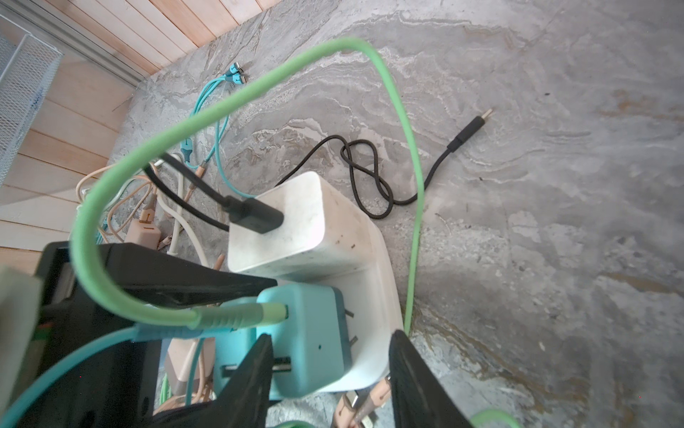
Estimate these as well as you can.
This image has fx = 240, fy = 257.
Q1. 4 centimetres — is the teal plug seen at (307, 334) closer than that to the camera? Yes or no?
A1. No

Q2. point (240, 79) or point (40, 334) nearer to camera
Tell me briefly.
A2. Going with point (40, 334).

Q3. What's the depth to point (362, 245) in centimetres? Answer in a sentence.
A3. It's about 11.6 centimetres away.

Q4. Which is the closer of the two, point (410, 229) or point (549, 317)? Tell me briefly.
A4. Should be point (549, 317).

